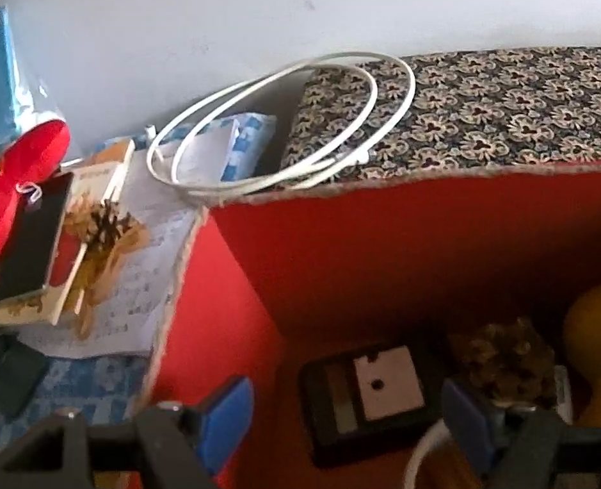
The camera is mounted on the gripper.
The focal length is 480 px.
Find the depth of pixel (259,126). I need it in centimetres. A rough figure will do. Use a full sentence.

Pixel (259,126) lies at roughly 53 cm from the camera.

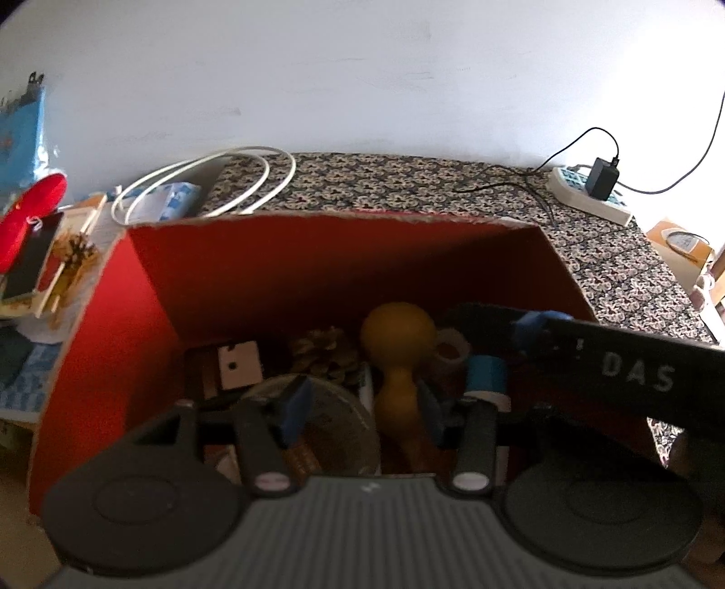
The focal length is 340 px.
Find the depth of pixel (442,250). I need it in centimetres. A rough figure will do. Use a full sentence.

Pixel (442,250) lies at roughly 23 cm from the camera.

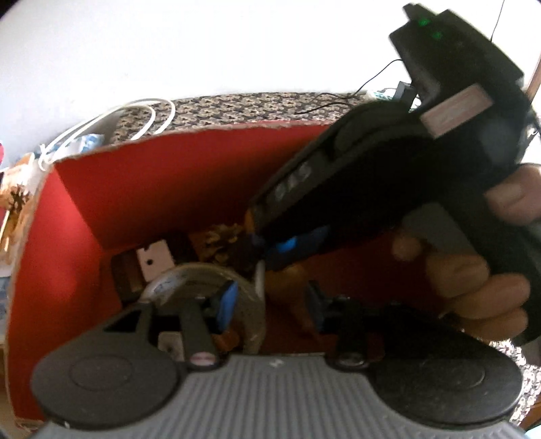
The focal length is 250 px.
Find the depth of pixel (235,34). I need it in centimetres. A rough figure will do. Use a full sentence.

Pixel (235,34) lies at roughly 40 cm from the camera.

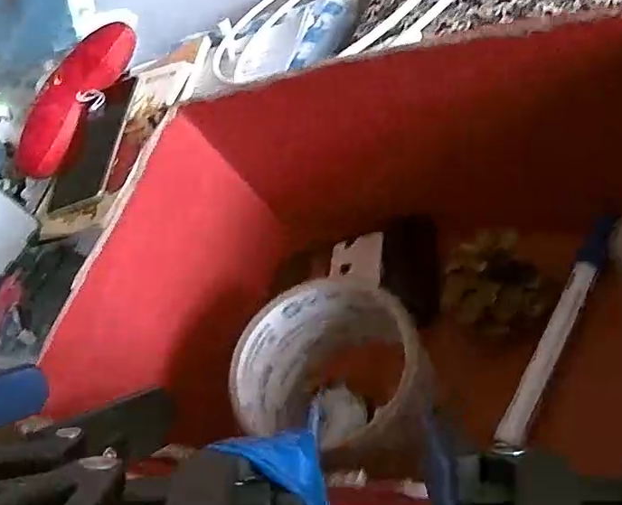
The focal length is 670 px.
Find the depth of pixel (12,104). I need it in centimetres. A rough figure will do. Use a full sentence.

Pixel (12,104) lies at roughly 85 cm from the camera.

